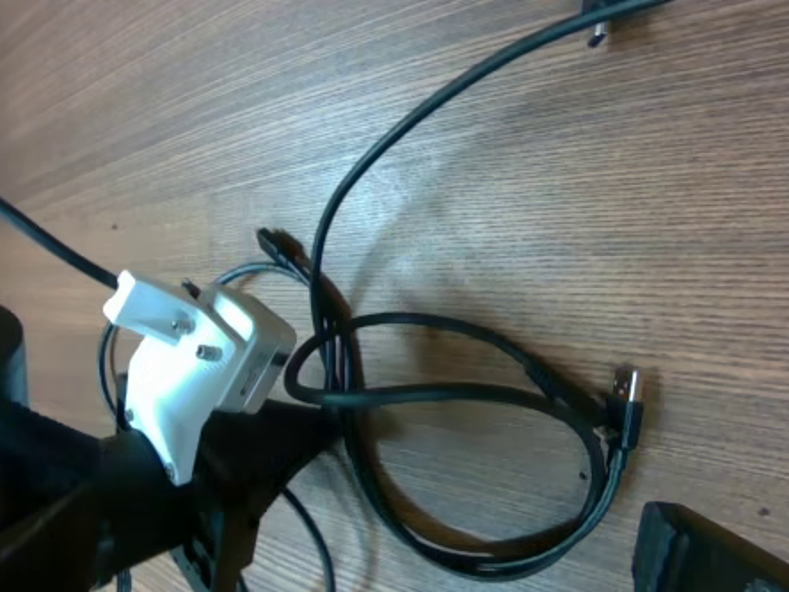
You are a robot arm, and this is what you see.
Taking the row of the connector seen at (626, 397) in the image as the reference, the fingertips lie below it.
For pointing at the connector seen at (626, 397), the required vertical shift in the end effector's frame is down.
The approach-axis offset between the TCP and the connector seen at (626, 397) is 12.4 cm.
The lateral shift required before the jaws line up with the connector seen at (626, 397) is 9.9 cm right.
